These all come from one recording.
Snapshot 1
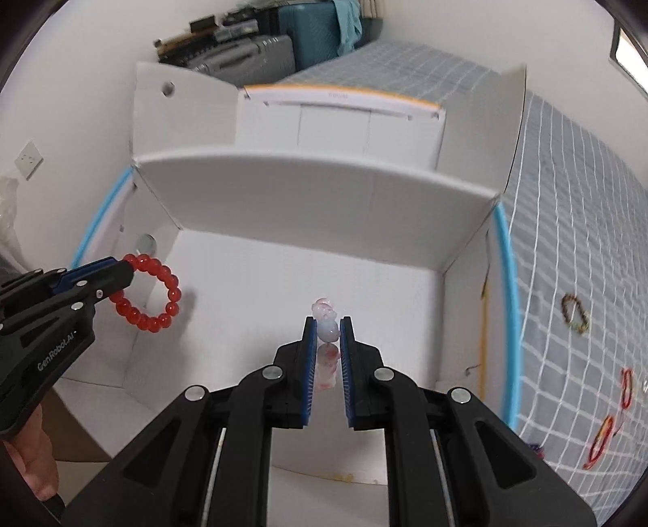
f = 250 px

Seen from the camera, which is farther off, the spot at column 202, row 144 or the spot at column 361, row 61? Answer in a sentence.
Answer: I'd go with the spot at column 361, row 61.
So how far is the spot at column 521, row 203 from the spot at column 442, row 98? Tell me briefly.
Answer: approx 39.8 cm
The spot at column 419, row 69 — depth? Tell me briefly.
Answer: Roughly 60.7 cm from the viewpoint.
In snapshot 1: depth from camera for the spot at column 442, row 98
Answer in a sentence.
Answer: The spot at column 442, row 98 sits about 51.7 cm away.
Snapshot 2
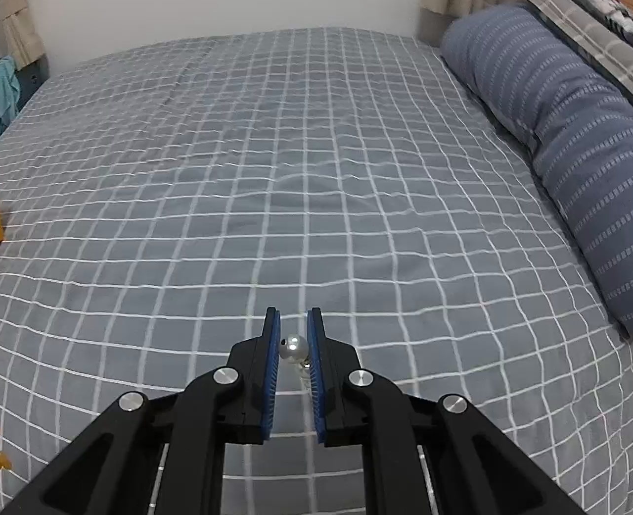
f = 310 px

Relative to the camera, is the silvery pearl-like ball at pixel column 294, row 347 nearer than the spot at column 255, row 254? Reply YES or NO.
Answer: YES
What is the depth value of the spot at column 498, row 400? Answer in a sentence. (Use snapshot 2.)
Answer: It's 22.7 cm away.
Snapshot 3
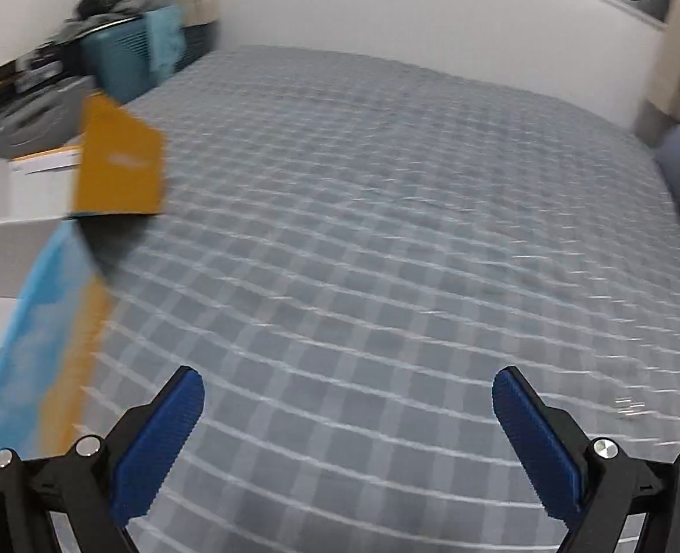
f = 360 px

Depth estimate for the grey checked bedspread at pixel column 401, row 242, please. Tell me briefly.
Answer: Somewhere near 44.1 cm.
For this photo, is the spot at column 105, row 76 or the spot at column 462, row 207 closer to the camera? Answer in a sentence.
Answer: The spot at column 462, row 207 is closer to the camera.
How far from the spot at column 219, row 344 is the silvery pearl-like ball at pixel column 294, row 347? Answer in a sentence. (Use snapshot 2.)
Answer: That's roughly 16.9 cm.
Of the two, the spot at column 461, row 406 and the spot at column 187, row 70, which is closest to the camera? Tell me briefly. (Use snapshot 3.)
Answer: Going with the spot at column 461, row 406.
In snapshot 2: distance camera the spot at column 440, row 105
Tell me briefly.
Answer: Roughly 59.7 cm.
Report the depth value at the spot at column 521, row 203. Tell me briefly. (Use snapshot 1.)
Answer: Depth: 31.9 cm.
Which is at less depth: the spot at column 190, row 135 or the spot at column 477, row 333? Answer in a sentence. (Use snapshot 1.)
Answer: That's the spot at column 477, row 333.
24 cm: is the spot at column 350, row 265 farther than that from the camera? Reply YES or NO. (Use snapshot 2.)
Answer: YES
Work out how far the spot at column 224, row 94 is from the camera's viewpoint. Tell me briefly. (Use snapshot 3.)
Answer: Around 83.0 cm.
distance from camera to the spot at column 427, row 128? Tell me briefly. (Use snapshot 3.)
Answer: About 70.6 cm.
